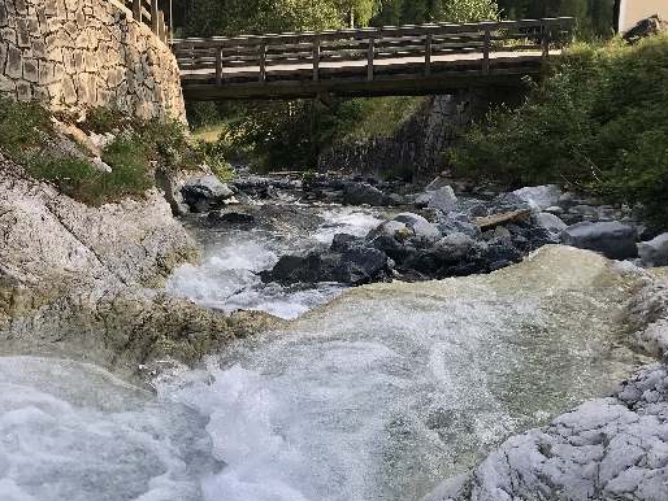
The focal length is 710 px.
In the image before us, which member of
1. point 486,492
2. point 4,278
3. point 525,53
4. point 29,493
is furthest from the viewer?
point 525,53

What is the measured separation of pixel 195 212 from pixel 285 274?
573 centimetres

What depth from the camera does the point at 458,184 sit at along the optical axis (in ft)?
63.1

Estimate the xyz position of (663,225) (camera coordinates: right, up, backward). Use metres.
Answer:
(4.85, 0.40, -10.91)

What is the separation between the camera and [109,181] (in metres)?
9.69

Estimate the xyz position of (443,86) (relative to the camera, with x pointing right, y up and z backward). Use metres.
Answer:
(3.18, 4.81, -20.73)

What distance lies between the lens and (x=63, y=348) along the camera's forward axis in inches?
235

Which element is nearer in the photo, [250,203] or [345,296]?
[345,296]

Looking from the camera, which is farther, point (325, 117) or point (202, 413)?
point (325, 117)

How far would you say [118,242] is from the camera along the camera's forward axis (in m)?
9.12

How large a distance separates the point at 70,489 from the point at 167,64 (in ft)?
50.4

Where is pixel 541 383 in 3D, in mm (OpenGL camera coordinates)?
(1465, -938, -5258)

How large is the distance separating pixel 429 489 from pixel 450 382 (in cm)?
132

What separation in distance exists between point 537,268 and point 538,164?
983 centimetres

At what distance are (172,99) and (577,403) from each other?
1479 centimetres

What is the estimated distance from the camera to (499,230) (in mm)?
12105

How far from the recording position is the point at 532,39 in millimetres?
22437

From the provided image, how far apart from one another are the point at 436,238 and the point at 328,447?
7.38m

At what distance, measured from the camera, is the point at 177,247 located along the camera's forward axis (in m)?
10.5

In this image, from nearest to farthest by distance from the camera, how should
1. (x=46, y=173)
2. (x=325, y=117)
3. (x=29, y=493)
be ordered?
(x=29, y=493)
(x=46, y=173)
(x=325, y=117)

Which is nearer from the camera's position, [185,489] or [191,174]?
[185,489]

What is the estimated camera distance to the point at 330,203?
719 inches

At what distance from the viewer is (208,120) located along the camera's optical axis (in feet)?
143
